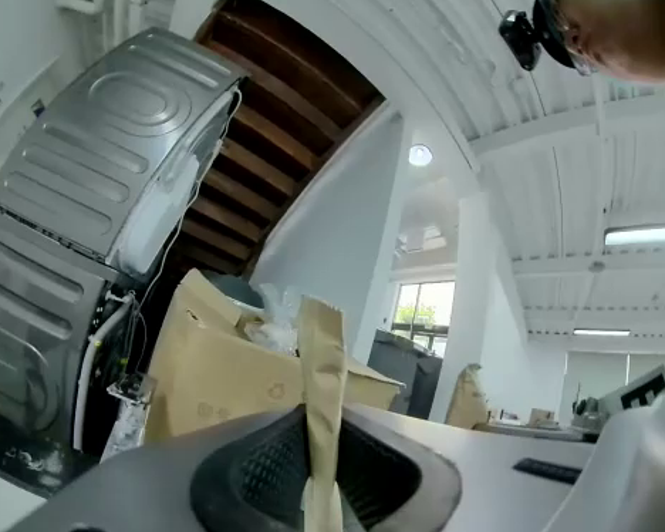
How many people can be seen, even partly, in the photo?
One
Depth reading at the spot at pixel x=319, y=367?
0.08 metres
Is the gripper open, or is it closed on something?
The gripper is closed on a narrow tan paper-like item.
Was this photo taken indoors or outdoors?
Indoors
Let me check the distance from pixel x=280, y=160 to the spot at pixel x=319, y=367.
1.81 metres
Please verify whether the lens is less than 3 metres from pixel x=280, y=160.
Yes
